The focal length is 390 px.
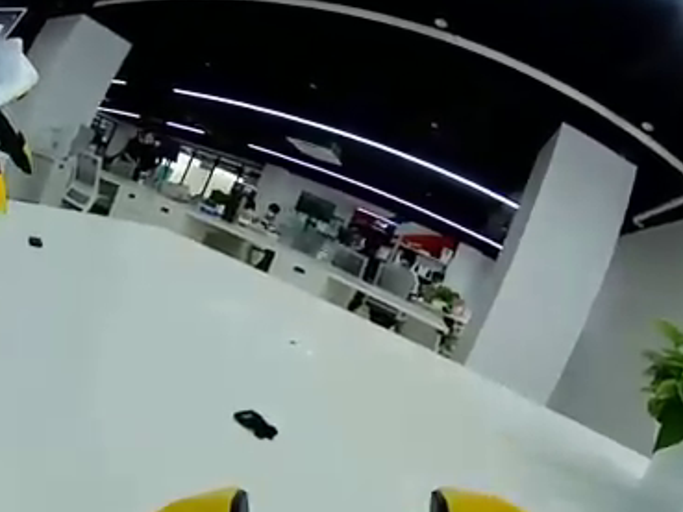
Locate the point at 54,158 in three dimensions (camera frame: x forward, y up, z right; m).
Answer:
(2.925, 1.086, -2.704)

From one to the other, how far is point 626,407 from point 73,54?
596.5cm

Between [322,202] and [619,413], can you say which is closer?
[619,413]

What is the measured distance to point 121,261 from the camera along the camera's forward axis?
1.765 feet

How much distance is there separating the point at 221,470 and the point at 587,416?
297.0 centimetres

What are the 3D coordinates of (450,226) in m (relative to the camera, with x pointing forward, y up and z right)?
(4.208, 0.352, 1.199)

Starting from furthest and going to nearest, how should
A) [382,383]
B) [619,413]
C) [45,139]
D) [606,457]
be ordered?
[45,139] → [619,413] → [606,457] → [382,383]

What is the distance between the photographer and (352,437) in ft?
0.994

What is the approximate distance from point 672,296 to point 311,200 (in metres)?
3.699

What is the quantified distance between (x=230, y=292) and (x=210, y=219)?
7.998ft

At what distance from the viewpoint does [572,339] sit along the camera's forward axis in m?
2.222

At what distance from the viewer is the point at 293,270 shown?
8.032ft

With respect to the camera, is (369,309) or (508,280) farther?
(369,309)

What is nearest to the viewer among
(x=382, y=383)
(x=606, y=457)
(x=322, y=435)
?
(x=322, y=435)

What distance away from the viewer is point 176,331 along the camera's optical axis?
36.7 cm

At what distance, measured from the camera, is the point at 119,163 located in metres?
4.250

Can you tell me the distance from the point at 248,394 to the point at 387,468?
0.129 metres

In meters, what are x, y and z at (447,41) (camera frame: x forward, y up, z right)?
(2.243, 1.454, 0.676)

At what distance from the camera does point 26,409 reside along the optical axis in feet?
0.480

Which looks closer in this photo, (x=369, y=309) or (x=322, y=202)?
(x=369, y=309)

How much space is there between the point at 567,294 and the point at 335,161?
293.1cm

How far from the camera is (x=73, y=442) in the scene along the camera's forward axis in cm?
14.5

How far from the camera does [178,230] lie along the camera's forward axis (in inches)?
104.43
